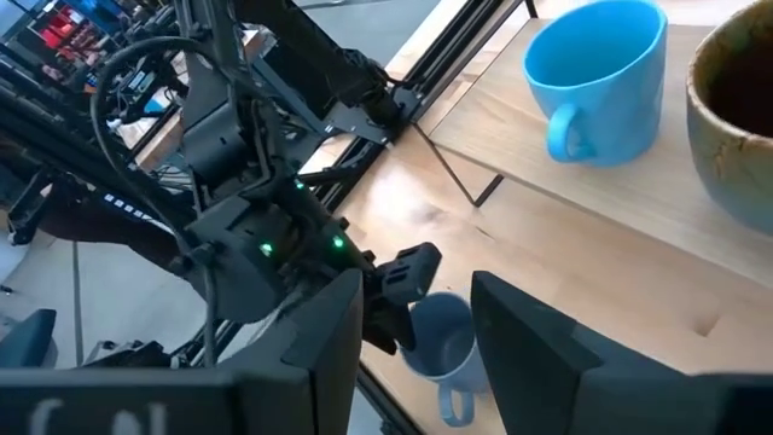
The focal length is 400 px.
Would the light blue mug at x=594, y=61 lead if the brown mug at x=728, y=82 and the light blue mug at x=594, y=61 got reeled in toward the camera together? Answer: no
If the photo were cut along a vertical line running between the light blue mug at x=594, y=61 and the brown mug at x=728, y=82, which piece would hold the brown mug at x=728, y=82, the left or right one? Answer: right
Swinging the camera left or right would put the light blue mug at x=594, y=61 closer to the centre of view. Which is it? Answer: right
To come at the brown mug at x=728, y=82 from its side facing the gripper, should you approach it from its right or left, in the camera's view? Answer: left
